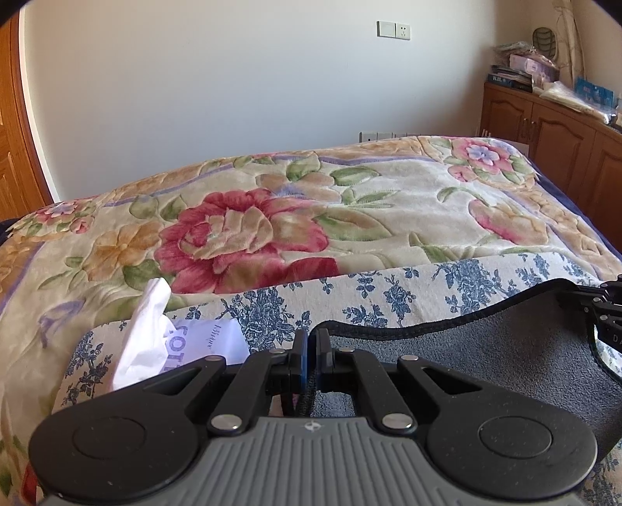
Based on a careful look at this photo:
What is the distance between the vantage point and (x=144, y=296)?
155mm

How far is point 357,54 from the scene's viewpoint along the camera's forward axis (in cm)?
105.0

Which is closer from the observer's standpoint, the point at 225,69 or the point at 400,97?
the point at 225,69

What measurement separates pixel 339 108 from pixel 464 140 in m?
0.762

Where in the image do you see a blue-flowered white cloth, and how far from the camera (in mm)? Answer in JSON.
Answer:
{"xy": [389, 292], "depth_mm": 278}

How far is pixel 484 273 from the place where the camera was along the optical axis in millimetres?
288

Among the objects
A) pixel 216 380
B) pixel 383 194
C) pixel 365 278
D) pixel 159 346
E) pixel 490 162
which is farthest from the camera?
pixel 490 162

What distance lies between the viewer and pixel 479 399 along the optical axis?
0.209 ft

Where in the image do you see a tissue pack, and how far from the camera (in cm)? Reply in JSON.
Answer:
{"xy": [163, 343], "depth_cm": 16.3}

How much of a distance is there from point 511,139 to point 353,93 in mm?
847

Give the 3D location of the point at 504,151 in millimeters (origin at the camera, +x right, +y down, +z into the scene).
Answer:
(527, -330, 628)

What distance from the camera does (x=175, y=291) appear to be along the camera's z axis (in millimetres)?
328

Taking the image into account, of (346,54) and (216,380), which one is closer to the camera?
(216,380)

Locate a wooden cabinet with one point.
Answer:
[564, 136]

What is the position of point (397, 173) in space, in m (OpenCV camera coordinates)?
(0.167, -0.193, 0.540)

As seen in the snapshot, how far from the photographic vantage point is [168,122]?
1.102 meters

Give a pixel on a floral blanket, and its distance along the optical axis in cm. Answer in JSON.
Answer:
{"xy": [253, 234], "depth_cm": 41.0}

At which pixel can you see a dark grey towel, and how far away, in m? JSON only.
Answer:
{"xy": [486, 350], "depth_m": 0.195}

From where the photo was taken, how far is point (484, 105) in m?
1.237

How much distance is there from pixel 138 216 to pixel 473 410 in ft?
1.882

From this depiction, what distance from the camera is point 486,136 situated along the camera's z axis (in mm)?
1253

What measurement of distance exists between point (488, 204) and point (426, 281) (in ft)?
0.983
